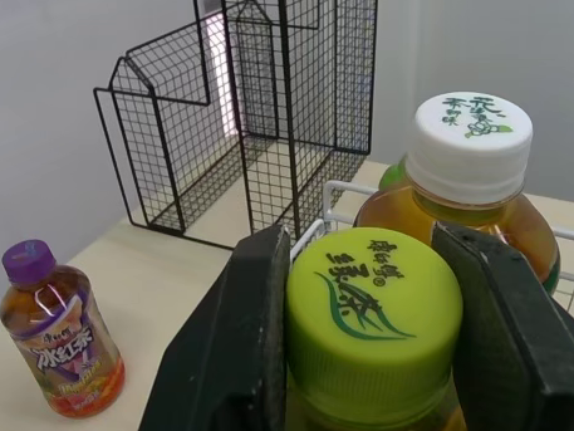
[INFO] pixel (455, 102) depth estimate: 4.2 in
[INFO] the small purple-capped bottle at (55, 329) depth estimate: 14.0 in
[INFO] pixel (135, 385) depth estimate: 17.1 in
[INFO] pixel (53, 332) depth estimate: 14.0 in
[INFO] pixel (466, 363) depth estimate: 3.0 in
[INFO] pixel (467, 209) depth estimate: 4.0 in
